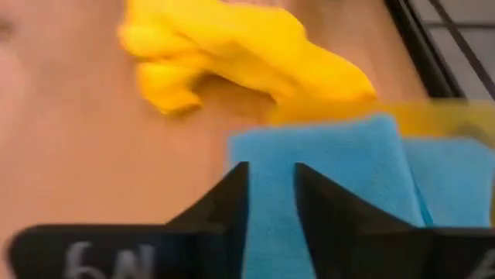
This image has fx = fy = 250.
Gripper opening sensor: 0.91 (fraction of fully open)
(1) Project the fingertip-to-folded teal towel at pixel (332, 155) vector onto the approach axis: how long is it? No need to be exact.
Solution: ~4 cm
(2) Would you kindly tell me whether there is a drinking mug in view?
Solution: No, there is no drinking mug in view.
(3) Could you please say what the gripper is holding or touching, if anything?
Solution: Its open fingers are at the blue fabric, but it isn't clear whether they are touching it.
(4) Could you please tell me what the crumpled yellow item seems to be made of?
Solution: Soft cloth or fabric
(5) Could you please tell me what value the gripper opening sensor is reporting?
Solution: The gripper opening sensor reports 0.91 of fully open.
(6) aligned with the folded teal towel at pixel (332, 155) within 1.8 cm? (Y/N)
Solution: N
